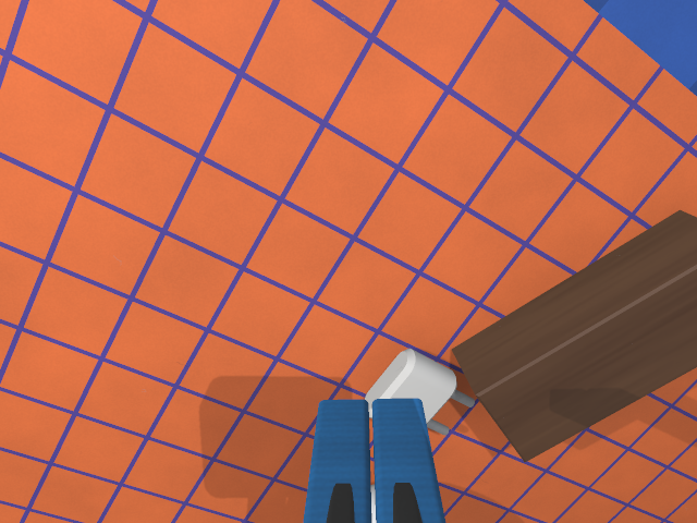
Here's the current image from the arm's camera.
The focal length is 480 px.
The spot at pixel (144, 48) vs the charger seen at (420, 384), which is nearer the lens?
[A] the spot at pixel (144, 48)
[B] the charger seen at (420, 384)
A
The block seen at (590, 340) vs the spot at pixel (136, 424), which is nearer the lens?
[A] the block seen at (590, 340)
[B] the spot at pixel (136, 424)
A
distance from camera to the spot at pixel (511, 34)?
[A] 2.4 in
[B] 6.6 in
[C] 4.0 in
B
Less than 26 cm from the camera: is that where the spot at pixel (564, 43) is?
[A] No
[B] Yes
B
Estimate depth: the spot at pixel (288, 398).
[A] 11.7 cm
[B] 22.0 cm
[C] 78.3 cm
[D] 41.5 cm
B
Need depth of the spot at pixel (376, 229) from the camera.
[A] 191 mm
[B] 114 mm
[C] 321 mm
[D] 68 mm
A
